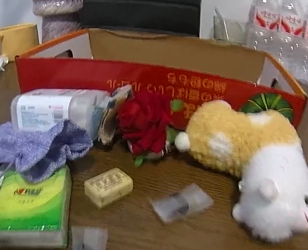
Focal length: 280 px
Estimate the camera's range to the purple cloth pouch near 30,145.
18.9 centimeters

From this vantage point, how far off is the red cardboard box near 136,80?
29.7 centimeters

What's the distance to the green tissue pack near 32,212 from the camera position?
16.1 centimeters

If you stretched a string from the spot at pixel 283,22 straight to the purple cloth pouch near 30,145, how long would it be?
61.2 centimeters

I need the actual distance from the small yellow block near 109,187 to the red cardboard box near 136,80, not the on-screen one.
13.2 centimeters

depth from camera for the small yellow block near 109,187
20.6 centimeters

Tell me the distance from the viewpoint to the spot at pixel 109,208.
20.0 centimeters

